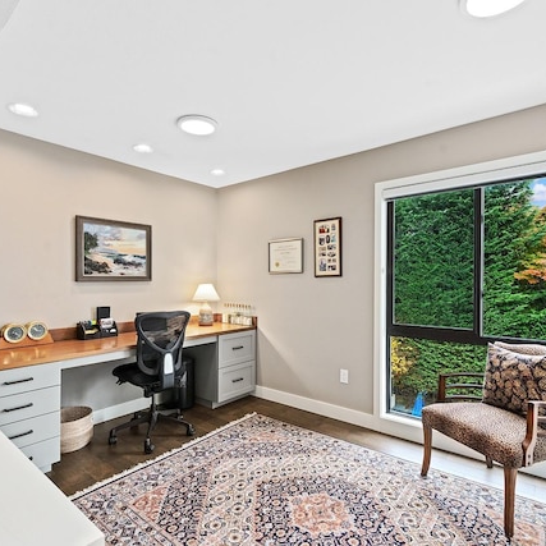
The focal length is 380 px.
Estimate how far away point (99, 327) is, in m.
3.170
